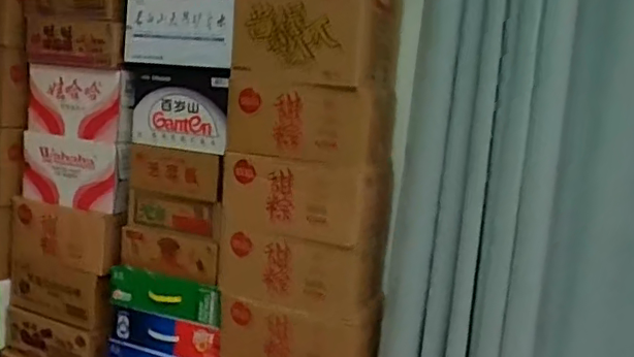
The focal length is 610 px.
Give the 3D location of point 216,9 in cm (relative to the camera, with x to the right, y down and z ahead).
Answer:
(-26.6, -44.6, 160.6)

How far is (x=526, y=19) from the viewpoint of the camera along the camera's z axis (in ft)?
4.476

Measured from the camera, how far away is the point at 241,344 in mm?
1643

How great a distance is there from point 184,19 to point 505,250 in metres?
1.035

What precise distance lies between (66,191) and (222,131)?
0.573m

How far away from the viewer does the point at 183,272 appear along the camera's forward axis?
5.687ft

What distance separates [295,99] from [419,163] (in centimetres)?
36.1

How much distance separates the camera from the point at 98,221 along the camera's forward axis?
1.840 meters

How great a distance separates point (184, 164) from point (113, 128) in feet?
0.859

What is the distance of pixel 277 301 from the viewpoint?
5.216 ft

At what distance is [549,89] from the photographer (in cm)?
136.1

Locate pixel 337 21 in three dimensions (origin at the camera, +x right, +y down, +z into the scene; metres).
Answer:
(0.049, -0.381, 1.472)

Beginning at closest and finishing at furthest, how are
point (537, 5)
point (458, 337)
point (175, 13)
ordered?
point (537, 5) → point (458, 337) → point (175, 13)

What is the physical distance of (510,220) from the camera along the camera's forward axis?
4.651 ft

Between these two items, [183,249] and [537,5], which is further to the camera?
[183,249]

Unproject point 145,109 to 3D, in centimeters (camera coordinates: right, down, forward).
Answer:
(-49.8, -19.9, 176.3)

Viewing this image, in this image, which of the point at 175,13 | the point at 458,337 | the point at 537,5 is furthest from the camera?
the point at 175,13

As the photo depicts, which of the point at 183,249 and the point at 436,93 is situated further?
the point at 183,249

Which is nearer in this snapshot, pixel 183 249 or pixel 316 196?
pixel 316 196

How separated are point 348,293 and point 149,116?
0.775 m

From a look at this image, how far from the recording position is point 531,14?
1.356 metres

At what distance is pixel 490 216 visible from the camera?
1.444m

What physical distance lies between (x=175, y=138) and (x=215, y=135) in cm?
13.9
